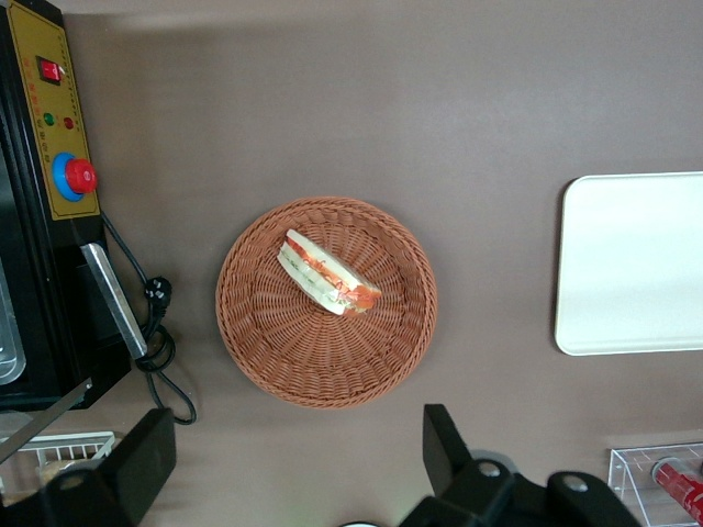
At what distance from the camera does pixel x=644, y=108 appear in centimeters? Roughly is fine. Format: JSON
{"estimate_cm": 58}
What's nearer the camera in this picture, pixel x=425, y=490 or pixel x=408, y=25? Format: JSON
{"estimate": "pixel x=408, y=25"}
If I'm looking through this camera, how far away is pixel x=293, y=17 in centimeters? Roughly is fine. Format: JSON
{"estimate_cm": 55}
please estimate depth for pixel x=576, y=178
Use centimeters. Roughly is fine. Format: JSON
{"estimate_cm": 60}
Tell me the distance between pixel x=656, y=206 and pixel x=408, y=25. Use centimeters. Roughly is fine. Format: JSON
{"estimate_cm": 43}
